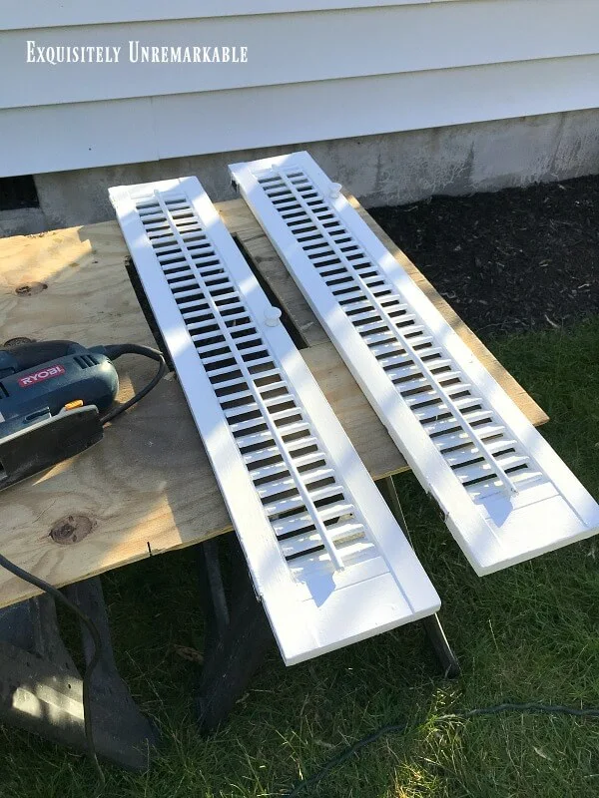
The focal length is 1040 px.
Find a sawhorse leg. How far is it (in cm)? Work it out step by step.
Pixel: (429, 620)
Endpoints: (385, 477), (451, 676)
Size in pixels = sqrt((451 - 385)^2 + (676 - 477)^2) = 210 px
True size ≈ 33.9 cm
Distance = focal length * true size / size in pixels = 1040 * 33.9 / 210 = 167.9 cm
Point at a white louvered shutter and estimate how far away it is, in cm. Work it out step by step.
Pixel: (270, 433)
Endpoints: (150, 186), (365, 636)
Size in pixels = sqrt((365 - 150)^2 + (636 - 186)^2) = 499 px
True size ≈ 62.3 cm
Distance = focal length * true size / size in pixels = 1040 * 62.3 / 499 = 129.8 cm
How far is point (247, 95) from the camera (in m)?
2.23
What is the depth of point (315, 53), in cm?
219.5
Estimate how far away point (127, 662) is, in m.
1.72
